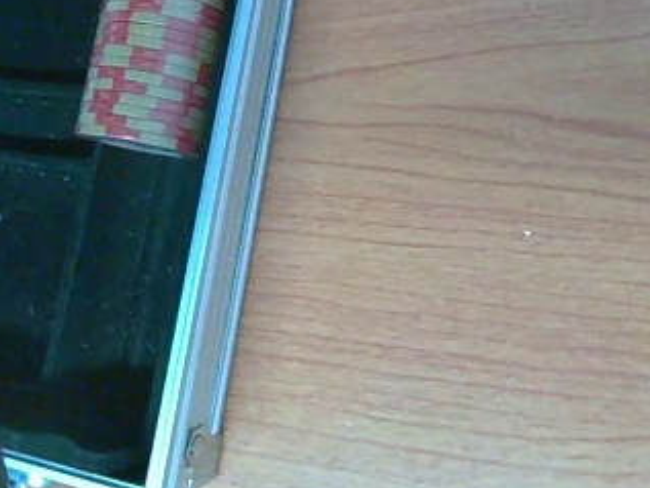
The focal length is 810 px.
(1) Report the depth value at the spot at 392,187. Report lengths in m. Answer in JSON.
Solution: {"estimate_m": 0.242}
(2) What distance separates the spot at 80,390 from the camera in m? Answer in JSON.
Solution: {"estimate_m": 0.258}
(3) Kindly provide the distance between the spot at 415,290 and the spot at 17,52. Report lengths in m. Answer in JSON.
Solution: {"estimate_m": 0.169}
